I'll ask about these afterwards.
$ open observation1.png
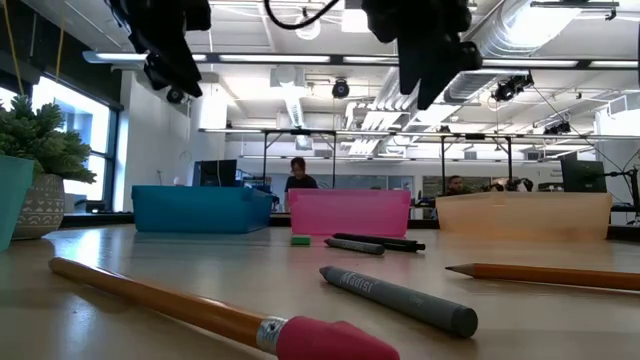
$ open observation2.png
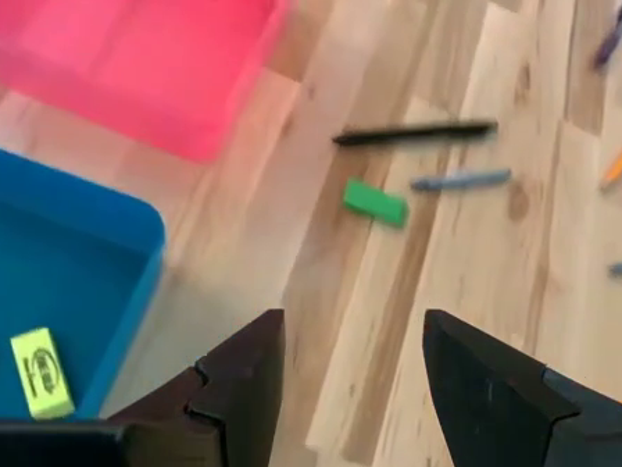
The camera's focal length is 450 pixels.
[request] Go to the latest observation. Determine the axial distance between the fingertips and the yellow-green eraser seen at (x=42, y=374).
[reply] Around 4.5 in
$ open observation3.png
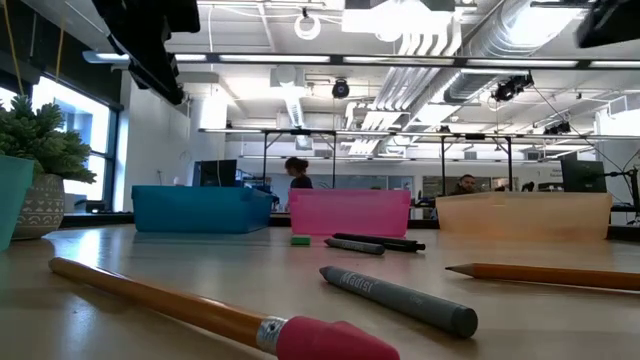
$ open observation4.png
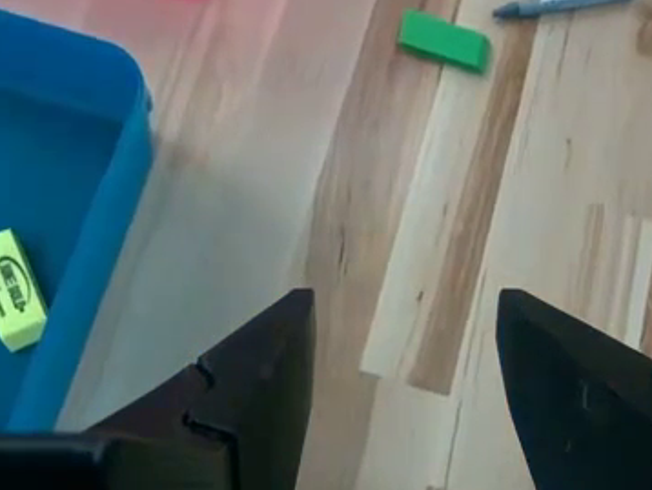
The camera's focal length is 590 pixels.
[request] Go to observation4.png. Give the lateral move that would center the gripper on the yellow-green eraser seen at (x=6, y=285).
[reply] Left 6.4 in
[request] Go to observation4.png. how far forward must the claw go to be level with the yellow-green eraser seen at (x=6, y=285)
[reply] Around 5.0 in
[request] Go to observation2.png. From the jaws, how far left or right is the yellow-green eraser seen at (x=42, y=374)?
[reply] Left 6.5 in
